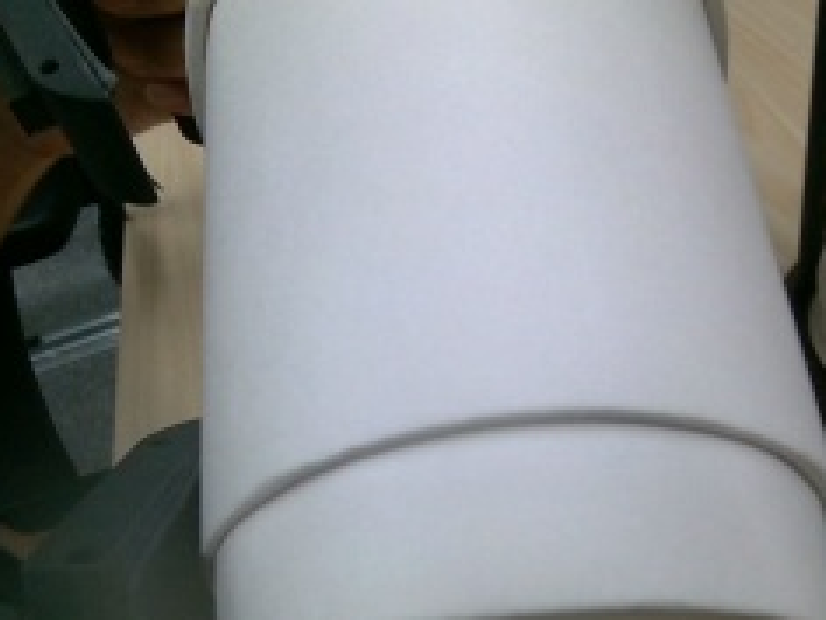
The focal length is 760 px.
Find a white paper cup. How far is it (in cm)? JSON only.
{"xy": [502, 352], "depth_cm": 5.6}
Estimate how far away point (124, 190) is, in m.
0.12
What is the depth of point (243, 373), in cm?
6.5
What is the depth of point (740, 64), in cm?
31.7
